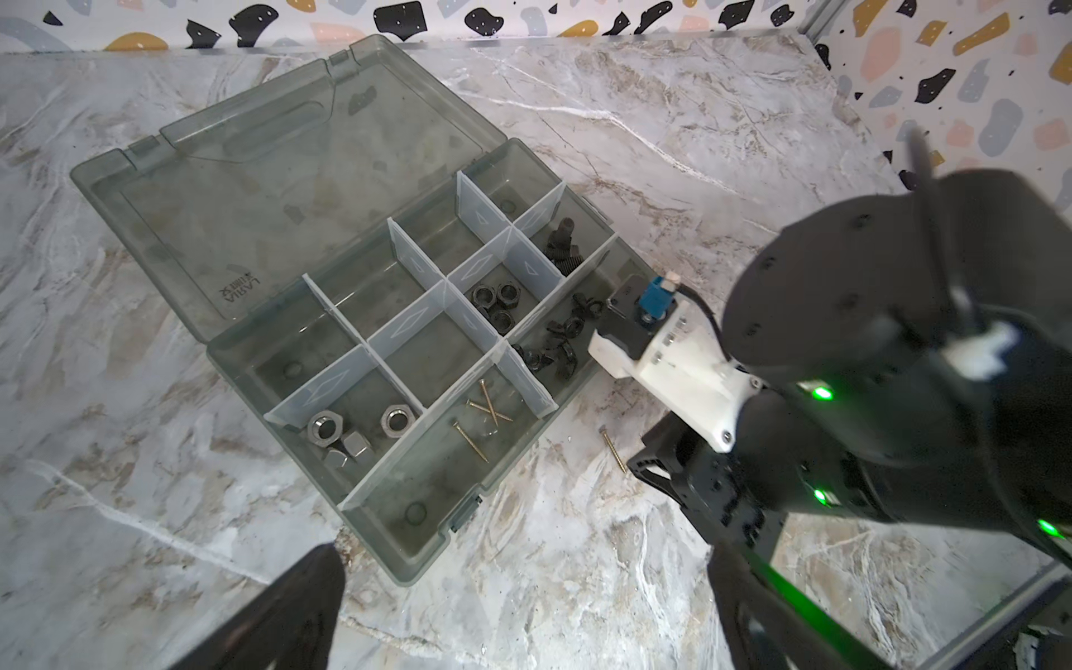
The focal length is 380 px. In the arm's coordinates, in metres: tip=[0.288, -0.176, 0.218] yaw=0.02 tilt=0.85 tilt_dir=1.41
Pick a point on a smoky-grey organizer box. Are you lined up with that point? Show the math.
Smoky-grey organizer box: pixel (314, 215)
Going straight down, the gripper lands at: (470, 528)
Offset right in the picture ≈ -0.151 m
Offset up in the picture ≈ 0.246 m
Picture right, in the arm's axes = (cos(yaw), sin(yaw)) = (cos(0.02), sin(0.02)) = (1.000, 0.020)
Picture up, in the arm's axes = (-sin(yaw), cos(yaw)) = (-0.020, 1.000)
Move = offset right × picture right + offset up × picture up = -0.151 × (1.000, 0.020) + 0.246 × (-0.020, 1.000) = (-0.156, 0.243) m
New position = tip + move = (0.288, -0.176) + (-0.156, 0.243) = (0.132, 0.067) m
Length of the move = √((-0.156)² + 0.243²) = 0.289 m
Lined up (within 0.02 m)? 0.289 ≥ 0.02, so no
